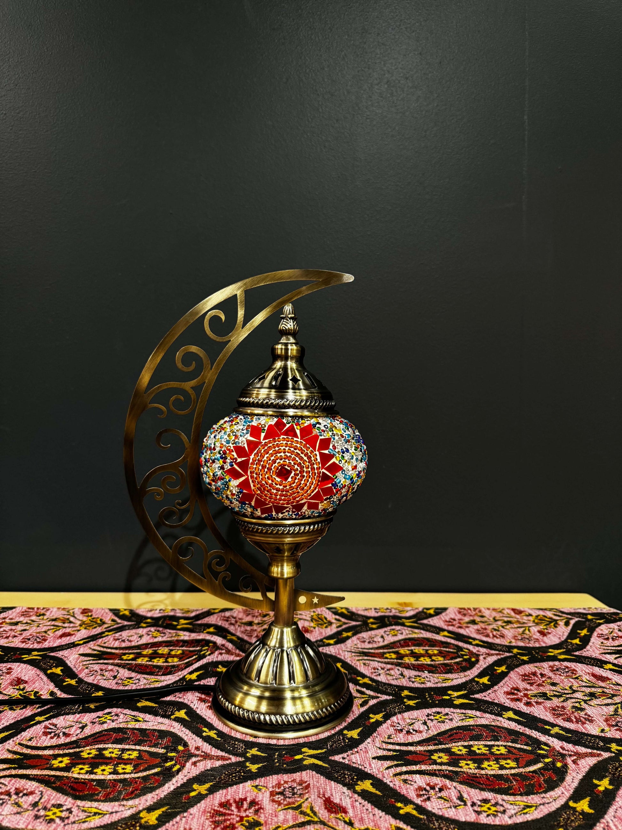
1. the camera and the brass lamp cap more than 30 cm apart? Write 1 for yes and 0 for no.
1
2. What distance separates the turkish mosaic lamp @ x=260, y=491 from the camera?
53.5 cm
3. Checking: how far is the brass lamp cap @ x=286, y=380 from the turkish mosaic lamp @ x=260, y=491?
8.5 cm
4. If you stretched a string from the point at x=462, y=225 straight to the brass lamp base @ x=282, y=652, how long would it be?
45.7 cm
5. I need to know which is nearer the camera, the brass lamp base or the point at x=612, y=53.
the brass lamp base
6. distance camera the point at x=88, y=609
74.9 cm
7. Please report the distance between the lens and the point at x=462, y=225.
77.2 cm
8. In this picture, how far from the camera is the point at x=75, y=444?
77.2 cm
